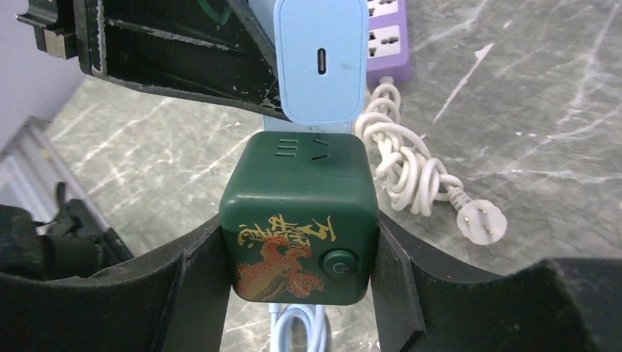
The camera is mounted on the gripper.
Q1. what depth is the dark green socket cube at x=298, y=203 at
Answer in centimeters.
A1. 11 cm

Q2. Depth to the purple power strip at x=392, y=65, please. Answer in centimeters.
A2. 31 cm

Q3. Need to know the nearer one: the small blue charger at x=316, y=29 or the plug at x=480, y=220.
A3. the small blue charger

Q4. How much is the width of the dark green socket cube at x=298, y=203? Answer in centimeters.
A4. 5 cm

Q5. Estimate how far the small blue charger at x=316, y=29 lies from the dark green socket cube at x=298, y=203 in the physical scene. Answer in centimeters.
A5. 6 cm

